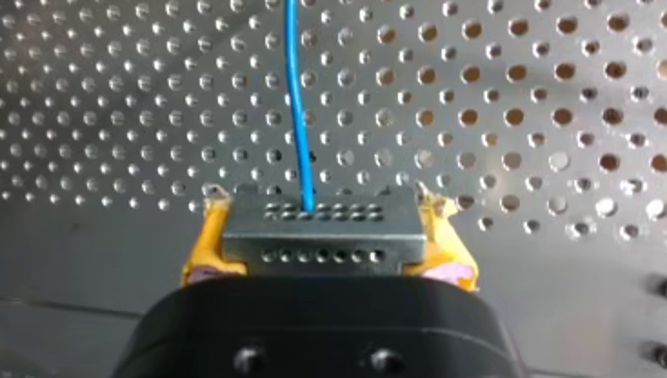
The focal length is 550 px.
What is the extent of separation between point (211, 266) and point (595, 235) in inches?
8.01

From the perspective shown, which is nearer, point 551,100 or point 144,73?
point 551,100

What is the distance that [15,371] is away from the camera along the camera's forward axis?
0.374m

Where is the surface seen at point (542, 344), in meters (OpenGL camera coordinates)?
(0.101, -0.075, -0.265)

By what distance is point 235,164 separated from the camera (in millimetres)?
308

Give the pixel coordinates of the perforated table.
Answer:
(529, 71)

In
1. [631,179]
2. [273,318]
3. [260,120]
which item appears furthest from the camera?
[260,120]

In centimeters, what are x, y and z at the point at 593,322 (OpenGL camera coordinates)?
(12.1, -6.2, -25.8)

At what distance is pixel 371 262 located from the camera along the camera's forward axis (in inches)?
4.49

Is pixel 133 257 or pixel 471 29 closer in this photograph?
pixel 471 29

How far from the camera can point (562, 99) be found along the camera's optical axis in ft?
0.828

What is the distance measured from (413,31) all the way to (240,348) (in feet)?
0.740

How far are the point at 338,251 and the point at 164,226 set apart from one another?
0.236 meters

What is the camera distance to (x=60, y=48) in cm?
34.4

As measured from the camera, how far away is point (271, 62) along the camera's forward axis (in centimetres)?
29.9

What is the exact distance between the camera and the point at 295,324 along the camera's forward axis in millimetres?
79

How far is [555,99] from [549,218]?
5.6 centimetres

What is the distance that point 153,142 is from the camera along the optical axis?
32.6cm
